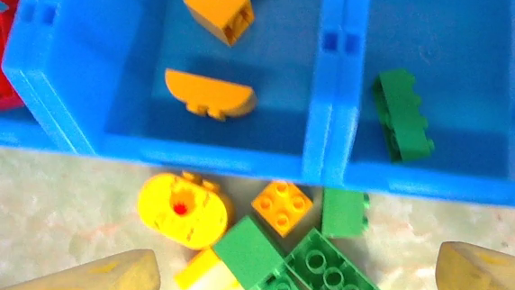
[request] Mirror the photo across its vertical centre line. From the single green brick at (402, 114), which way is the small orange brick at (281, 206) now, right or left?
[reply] Right
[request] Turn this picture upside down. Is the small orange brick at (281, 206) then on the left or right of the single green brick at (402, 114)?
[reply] Right
